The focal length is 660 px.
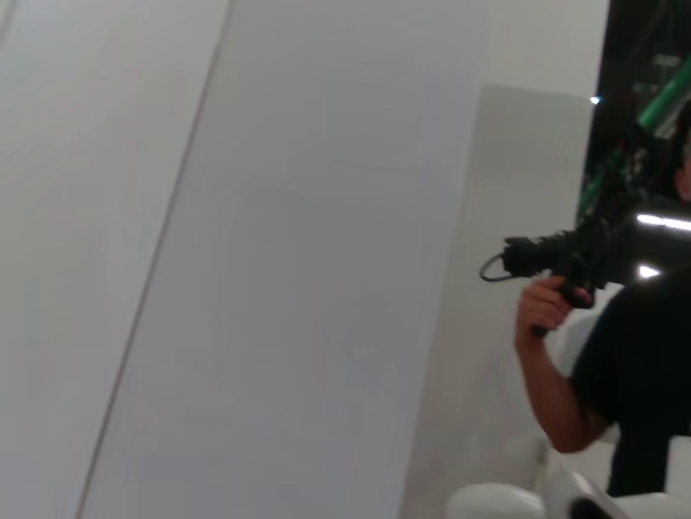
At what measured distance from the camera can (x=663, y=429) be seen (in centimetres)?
90.8

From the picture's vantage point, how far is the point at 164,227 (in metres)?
0.795

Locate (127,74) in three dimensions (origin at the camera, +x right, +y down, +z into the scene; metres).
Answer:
(-0.230, -0.206, 0.725)

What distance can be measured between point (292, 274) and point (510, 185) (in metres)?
0.750

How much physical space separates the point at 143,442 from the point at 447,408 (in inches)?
27.78

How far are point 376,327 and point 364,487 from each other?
190mm

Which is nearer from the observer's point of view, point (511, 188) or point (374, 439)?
point (374, 439)

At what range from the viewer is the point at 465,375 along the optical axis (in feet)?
4.356

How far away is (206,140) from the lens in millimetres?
805

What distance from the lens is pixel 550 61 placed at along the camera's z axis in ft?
4.838

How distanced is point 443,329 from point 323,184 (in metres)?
0.616

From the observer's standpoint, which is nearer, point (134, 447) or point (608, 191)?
point (134, 447)

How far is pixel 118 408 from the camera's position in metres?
0.775

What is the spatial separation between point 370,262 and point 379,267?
13 millimetres

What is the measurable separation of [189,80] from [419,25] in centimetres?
29.7

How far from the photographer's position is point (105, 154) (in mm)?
711

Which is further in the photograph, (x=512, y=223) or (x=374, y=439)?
(x=512, y=223)

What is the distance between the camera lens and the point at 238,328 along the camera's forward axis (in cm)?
79.4

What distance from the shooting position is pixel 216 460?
0.779 m

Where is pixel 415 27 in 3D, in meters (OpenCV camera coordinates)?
(0.097, -0.298, 0.841)

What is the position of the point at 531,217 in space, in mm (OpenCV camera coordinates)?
(409, -94, 1396)
